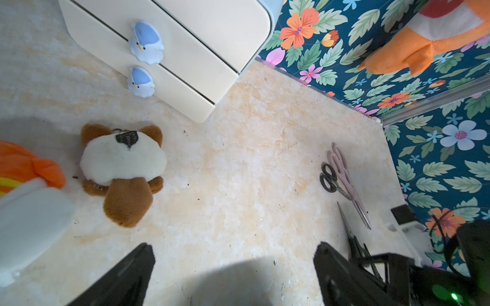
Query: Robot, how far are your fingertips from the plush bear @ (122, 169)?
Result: around 132 millimetres
